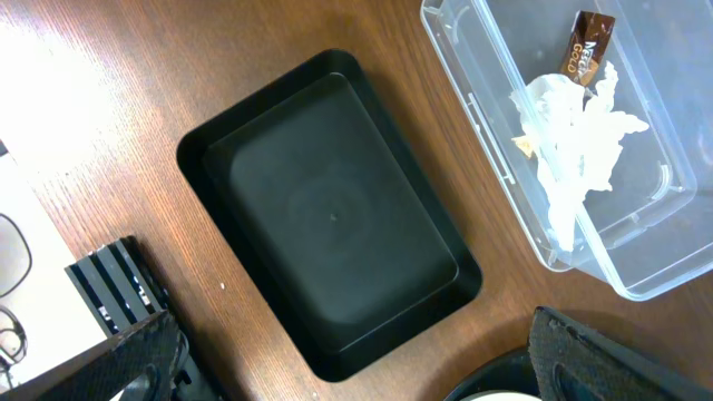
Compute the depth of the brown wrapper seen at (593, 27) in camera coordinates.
approximately 13.9 inches
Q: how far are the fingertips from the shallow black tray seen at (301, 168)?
approximately 11.1 inches
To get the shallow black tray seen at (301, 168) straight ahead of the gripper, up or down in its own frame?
down
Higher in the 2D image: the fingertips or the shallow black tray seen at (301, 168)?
the shallow black tray seen at (301, 168)
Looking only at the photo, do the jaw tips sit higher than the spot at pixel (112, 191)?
no
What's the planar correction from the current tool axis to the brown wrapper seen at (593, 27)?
right: 9.2 inches, up: 2.8 inches
